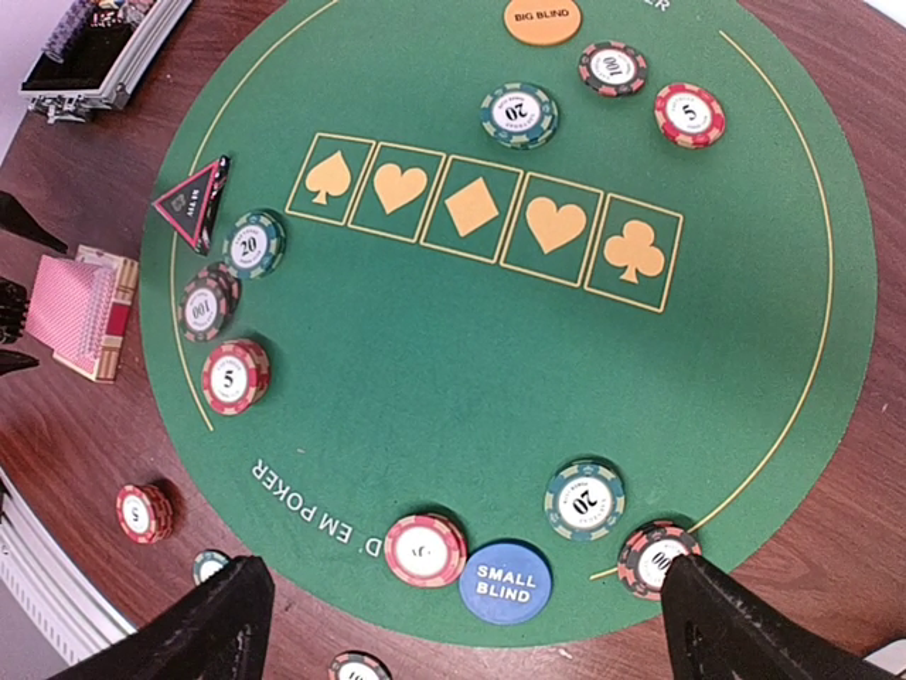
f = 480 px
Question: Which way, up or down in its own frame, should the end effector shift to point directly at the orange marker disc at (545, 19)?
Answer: Up

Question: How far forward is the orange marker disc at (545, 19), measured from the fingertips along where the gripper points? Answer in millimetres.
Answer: 253 millimetres

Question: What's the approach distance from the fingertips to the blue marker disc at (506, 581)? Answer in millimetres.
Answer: 94 millimetres

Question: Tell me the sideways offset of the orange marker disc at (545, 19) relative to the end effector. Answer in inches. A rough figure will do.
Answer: Right 2 inches

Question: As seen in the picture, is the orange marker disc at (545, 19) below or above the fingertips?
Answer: Above

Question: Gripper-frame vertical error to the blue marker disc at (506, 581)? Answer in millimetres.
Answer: Down 120 millimetres

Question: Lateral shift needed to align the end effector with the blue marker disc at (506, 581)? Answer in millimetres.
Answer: Right 22 millimetres

